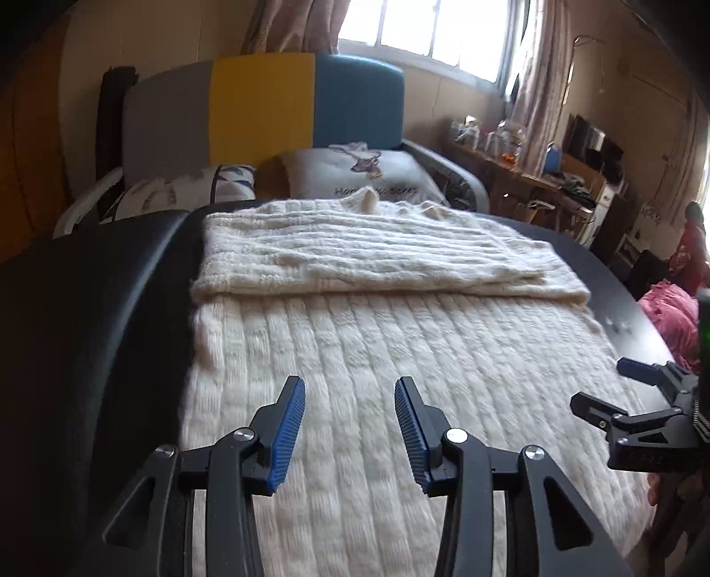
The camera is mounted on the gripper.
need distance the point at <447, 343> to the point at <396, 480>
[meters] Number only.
0.113

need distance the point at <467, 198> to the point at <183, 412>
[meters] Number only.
0.837

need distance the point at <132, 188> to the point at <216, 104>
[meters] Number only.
0.404

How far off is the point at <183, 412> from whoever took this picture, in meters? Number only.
0.127

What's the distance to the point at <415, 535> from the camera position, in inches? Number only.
3.9

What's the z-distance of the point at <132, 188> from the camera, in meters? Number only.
0.594

